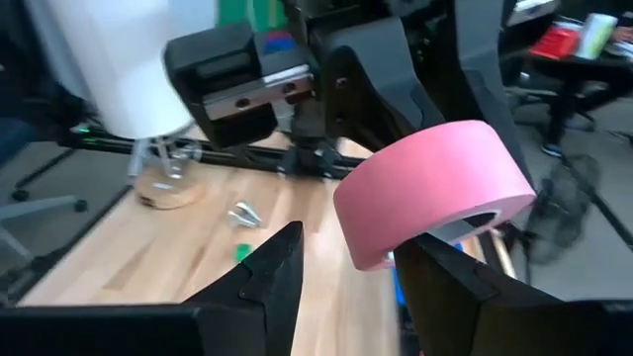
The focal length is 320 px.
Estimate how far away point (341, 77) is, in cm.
12.9
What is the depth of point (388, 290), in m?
0.524
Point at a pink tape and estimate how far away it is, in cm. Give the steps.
Location: (445, 177)
Endpoints: (407, 136), (442, 224)
Size in pixels = √((442 - 407)² + (224 - 136)²) = 95 px
True size ≈ 2.8 cm
Depth = focal length · true size / size in pixels = 320 · 2.8 / 95 = 9.4 cm
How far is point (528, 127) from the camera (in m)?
3.158
